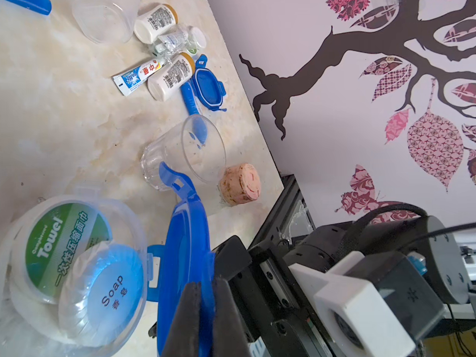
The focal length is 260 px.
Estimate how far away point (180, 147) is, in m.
0.29
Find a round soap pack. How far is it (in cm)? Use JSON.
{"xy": [109, 290], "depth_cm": 12.7}
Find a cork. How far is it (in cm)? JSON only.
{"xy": [241, 184], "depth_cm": 32.3}
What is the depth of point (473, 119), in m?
0.53
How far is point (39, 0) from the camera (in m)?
0.30
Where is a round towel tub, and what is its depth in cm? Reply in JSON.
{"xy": [59, 242], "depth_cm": 12.3}
